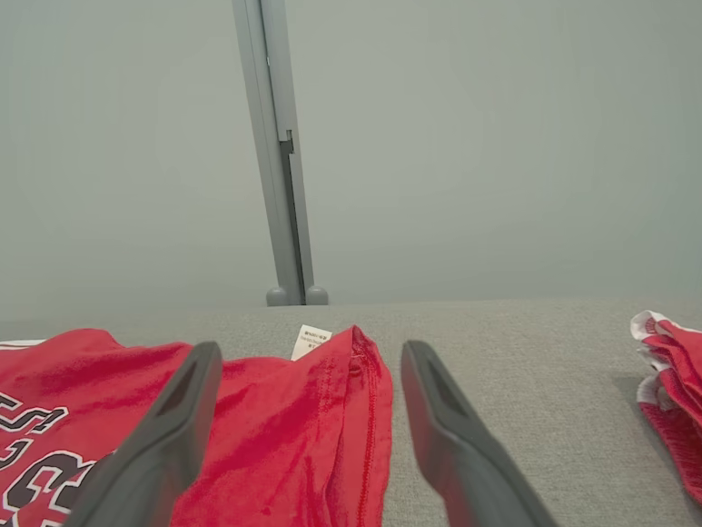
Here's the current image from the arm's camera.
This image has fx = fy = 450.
Input: Would you say the jersey located at <67, 442> lies more than 18cm from where the camera is?
Output: yep
Input: What's the depth of the point at <500, 209> in this frame?
Output: ~74.3cm
Input: Next, the distance between the point at <438, 211> and the jersey located at <67, 442>.
Output: ~61.4cm
Input: Estimate the distance between the camera and the point at <86, 1>.
Output: ~64.7cm
Input: When you look at this picture and think about how far things are from the camera, which would you say is nearer, the point at <514, 20> or the point at <438, 211>?
Output: the point at <514, 20>
Input: How far away does the point at <506, 125> sit from the point where this was shot?
Output: ~69.4cm
Input: Checking: how far is the point at <86, 1> from the point at <469, 154>?
Output: ~60.5cm
